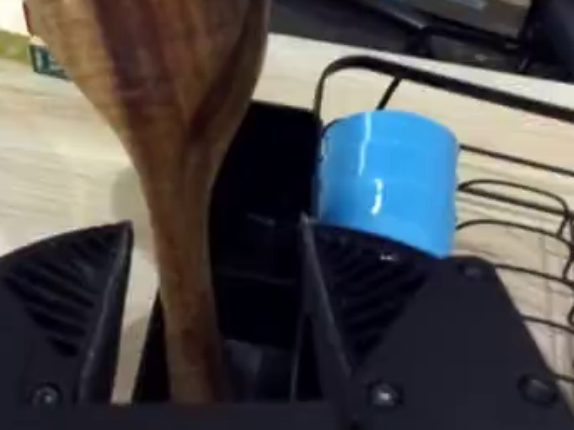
Compared with the point at (404, 99), is the tall black box holder at (268, 203) farther from the camera?
[1] Yes
[2] No
-> [2] No
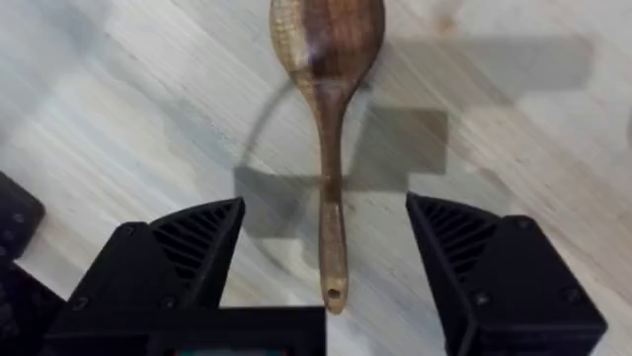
Compared with the oval bowl at (326, 36), is the spoon handle at (331, 218) farther from the camera?
[1] No
[2] Yes
-> [2] Yes
